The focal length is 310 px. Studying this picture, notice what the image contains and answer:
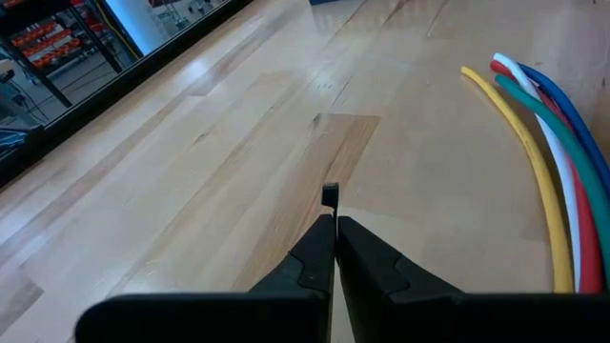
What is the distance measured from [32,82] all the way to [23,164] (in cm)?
339.1

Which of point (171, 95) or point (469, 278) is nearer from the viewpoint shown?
point (469, 278)

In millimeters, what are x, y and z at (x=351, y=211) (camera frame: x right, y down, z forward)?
(22, 19, 154)

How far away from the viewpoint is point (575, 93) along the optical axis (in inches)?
6.43

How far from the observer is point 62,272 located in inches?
7.50

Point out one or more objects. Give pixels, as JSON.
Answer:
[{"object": "ziptie", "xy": [330, 194]}]

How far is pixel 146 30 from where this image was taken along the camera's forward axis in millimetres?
1440

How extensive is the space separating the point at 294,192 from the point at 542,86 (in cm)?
14.0

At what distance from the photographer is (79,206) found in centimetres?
23.9

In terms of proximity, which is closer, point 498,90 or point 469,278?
point 469,278

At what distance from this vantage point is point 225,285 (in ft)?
0.480

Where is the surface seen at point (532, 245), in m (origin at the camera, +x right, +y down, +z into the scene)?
(0.086, 0.027, 0.117)

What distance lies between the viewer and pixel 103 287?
0.170 m

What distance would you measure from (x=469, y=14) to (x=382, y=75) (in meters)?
0.106

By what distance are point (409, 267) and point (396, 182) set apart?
0.095 meters

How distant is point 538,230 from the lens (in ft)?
0.394

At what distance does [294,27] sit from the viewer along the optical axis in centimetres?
37.7

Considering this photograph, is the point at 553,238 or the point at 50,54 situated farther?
the point at 50,54
